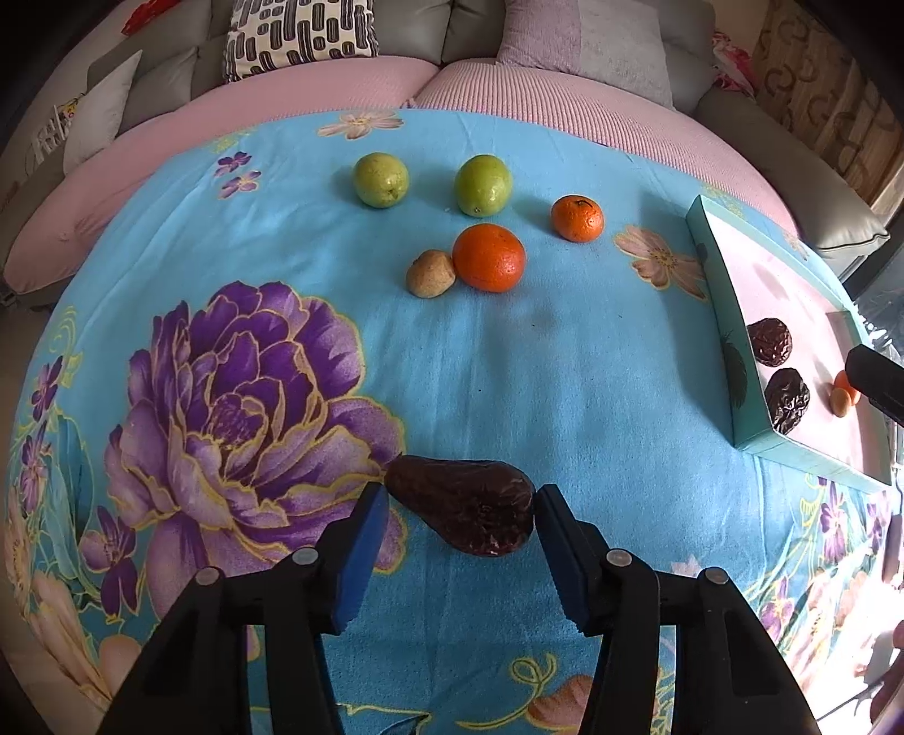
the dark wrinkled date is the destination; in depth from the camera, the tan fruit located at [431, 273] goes closer
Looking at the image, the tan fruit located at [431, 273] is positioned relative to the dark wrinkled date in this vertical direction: up.
